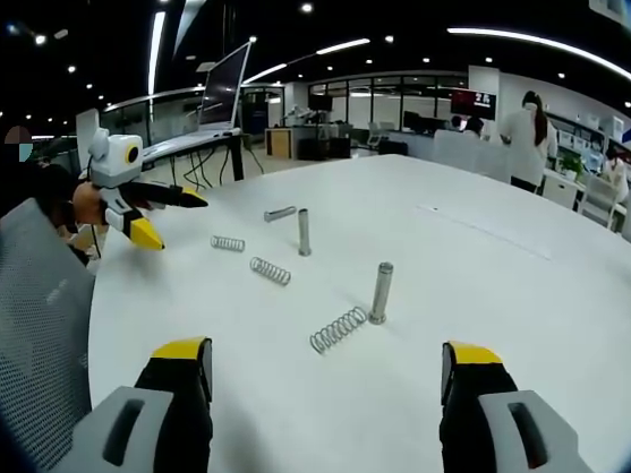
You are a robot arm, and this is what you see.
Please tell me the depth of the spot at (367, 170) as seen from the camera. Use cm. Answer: Approx. 74.3 cm.
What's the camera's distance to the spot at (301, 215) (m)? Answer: Approx. 0.279 m.
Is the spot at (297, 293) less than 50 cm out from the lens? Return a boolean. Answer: True
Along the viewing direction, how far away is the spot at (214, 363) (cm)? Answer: Approx. 16.0 cm.
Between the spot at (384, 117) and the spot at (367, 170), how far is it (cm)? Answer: Approx. 576.5 cm.
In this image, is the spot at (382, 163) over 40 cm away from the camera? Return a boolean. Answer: True
